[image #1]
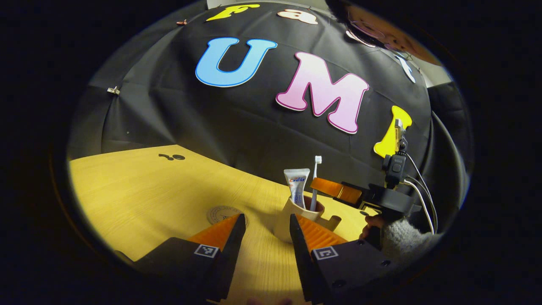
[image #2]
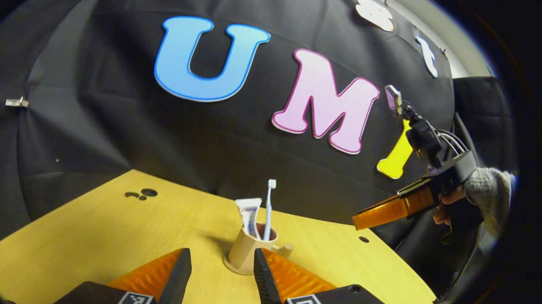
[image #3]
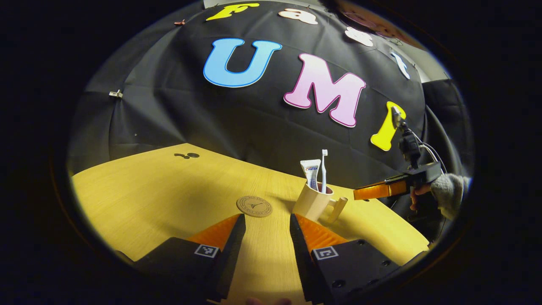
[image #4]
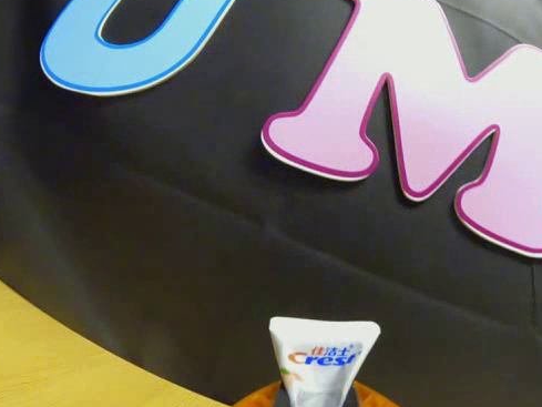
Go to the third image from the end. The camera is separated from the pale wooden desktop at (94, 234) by 0.225 m.
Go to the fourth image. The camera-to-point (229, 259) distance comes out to 0.371 m.
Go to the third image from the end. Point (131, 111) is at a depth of 0.497 m.
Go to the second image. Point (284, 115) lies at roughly 0.588 m from the camera.
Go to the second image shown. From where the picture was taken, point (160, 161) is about 0.598 m away.
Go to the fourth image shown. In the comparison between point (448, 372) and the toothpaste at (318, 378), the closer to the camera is the toothpaste at (318, 378).
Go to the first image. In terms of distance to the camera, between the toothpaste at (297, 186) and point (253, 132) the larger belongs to point (253, 132).
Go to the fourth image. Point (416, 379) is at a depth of 0.333 m.
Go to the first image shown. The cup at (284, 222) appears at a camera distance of 0.238 m.
